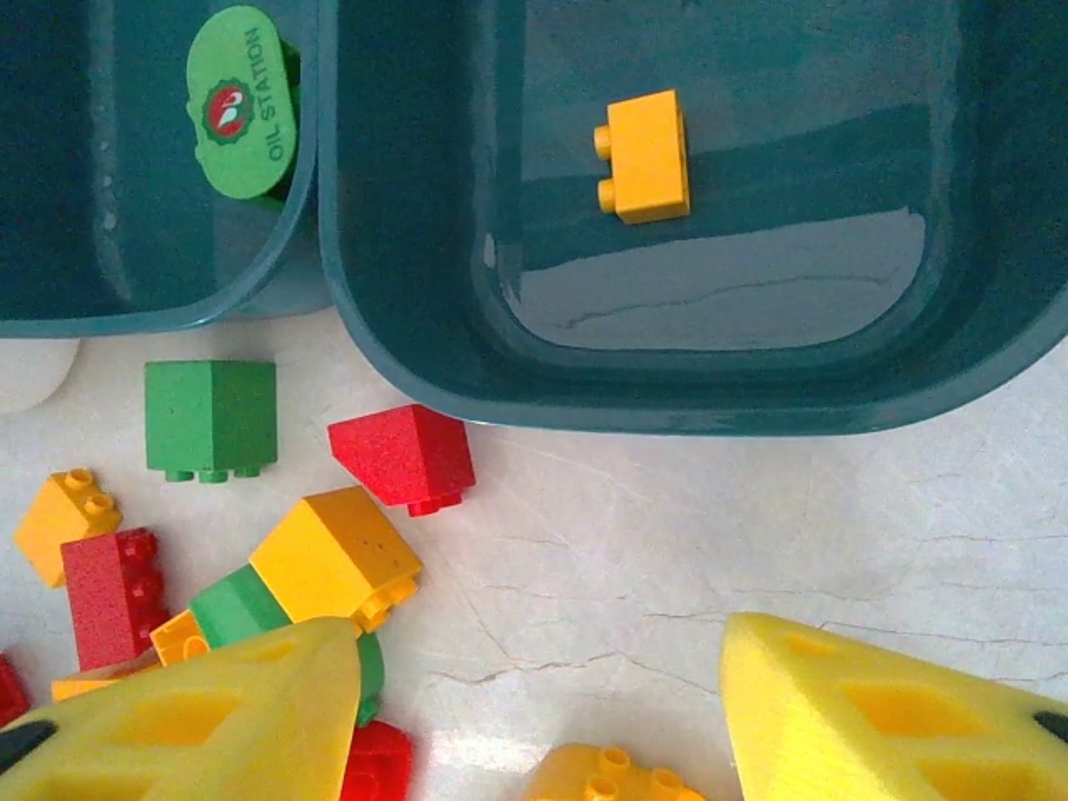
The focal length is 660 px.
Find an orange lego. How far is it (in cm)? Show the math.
Location: (646, 154)
Endpoints: (637, 97), (645, 222)
Span in the image = sqrt((645 - 637)^2 + (222 - 97)^2) = 125 px
Actual span ≈ 3.4 cm
Depth = focal length * actual span / span in the image = 660 * 3.4 / 125 = 18.0 cm
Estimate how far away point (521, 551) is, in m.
0.216
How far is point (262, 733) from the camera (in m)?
0.063
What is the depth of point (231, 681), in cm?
7.1
